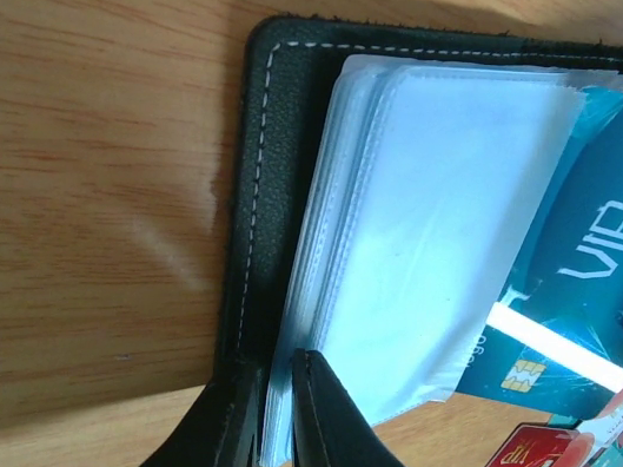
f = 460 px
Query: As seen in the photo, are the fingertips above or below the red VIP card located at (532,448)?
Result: above
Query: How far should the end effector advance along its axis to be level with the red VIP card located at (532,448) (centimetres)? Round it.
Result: 9
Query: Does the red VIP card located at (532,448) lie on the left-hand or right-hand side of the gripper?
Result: right
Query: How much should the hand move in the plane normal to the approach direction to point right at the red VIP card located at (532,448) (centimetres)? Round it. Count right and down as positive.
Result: [14, 14]
